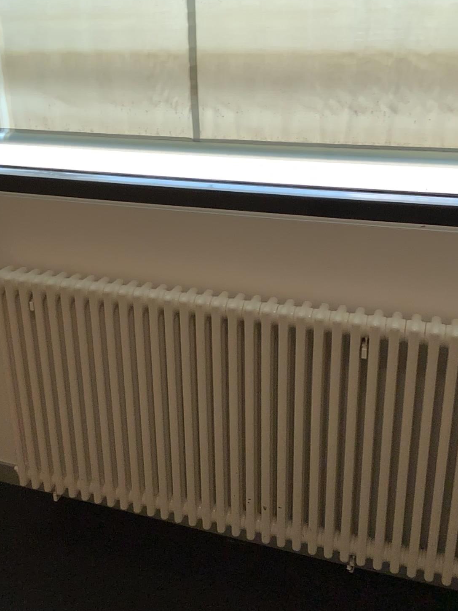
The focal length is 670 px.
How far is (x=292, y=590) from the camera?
1980mm

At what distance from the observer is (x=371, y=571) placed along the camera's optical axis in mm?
2026

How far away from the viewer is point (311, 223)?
169cm

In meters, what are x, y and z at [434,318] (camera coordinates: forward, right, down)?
(1.68, 0.51, 0.03)

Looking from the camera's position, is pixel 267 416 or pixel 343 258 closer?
pixel 343 258

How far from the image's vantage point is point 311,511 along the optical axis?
1932 millimetres

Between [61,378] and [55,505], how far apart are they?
1.65 feet

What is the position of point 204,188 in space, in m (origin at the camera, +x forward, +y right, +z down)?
(1.78, -0.07, -0.31)

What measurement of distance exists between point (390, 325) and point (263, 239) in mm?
388

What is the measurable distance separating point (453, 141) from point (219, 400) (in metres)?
0.93

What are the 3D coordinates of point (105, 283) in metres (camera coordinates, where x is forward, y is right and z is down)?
(1.89, -0.34, -0.06)

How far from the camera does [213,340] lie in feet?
5.99

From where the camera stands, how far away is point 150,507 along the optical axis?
7.06 feet

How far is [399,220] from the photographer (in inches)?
64.0

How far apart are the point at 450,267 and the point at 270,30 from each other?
782mm

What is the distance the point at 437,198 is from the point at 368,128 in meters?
0.28

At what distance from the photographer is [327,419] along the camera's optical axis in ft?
5.89

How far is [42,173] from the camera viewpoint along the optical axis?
1.97 m

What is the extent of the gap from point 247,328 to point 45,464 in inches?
36.8
